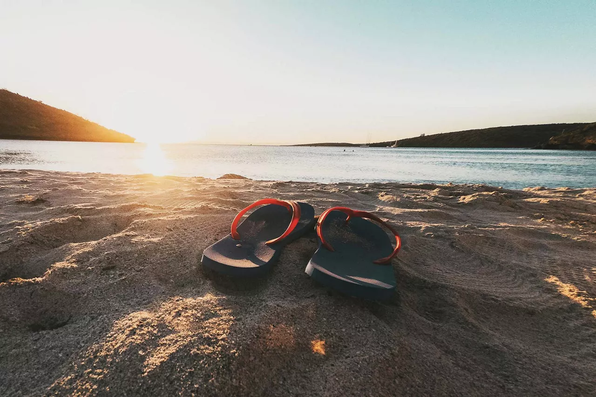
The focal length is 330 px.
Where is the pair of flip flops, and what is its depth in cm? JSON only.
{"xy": [333, 257], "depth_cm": 38.2}
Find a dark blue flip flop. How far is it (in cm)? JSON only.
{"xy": [259, 238], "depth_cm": 42.9}
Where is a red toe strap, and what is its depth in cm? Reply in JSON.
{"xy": [358, 215], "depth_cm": 44.5}
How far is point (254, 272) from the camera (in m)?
0.349
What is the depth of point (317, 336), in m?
0.281
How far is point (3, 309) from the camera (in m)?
0.291
